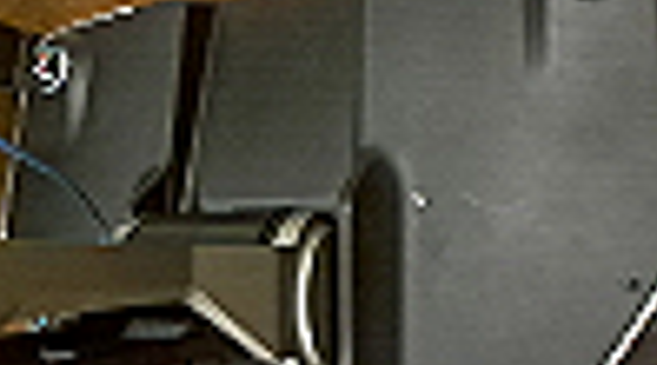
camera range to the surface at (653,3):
17 in
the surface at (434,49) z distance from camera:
19 in
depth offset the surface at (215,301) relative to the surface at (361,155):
-6 in
